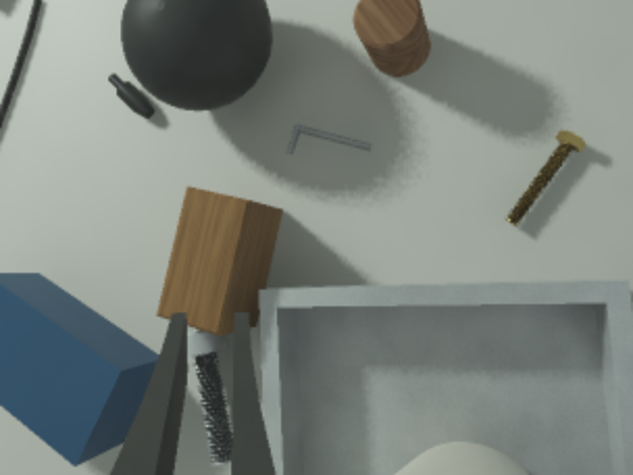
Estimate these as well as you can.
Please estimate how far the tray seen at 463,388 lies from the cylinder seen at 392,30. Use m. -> 0.14 metres
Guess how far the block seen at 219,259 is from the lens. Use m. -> 0.25 metres
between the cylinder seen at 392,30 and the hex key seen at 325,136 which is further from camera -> the hex key
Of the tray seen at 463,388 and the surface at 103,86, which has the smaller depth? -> the tray seen at 463,388
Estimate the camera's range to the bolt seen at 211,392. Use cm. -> 28 centimetres
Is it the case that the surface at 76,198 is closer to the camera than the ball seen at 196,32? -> no
